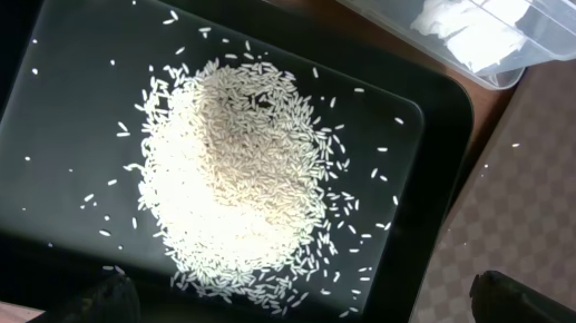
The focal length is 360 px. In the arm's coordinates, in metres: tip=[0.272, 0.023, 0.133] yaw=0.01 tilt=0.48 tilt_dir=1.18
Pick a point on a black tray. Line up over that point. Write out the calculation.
Black tray: at (11, 271)
Spot straight below the gripper: (256, 213)
Offset right in the image ≈ -0.136 m
Offset up in the image ≈ -0.030 m
Image right, in the arm's axes = (cos(yaw), sin(yaw)) = (cos(0.01), sin(0.01)) = (1.000, 0.010)
Image up, in the arm's axes = (-sin(yaw), cos(yaw)) = (-0.010, 1.000)
Move = offset right * image right + offset up * image up = -0.136 * (1.000, 0.010) + (-0.030) * (-0.010, 1.000) = (-0.136, -0.031) m
New position = tip + move = (0.272, 0.023) + (-0.136, -0.031) = (0.136, -0.008) m
Distance to move = sqrt((-0.136)^2 + (-0.031)^2) = 0.139 m
Already lined up (within 0.02 m)? 0.139 >= 0.02, so no
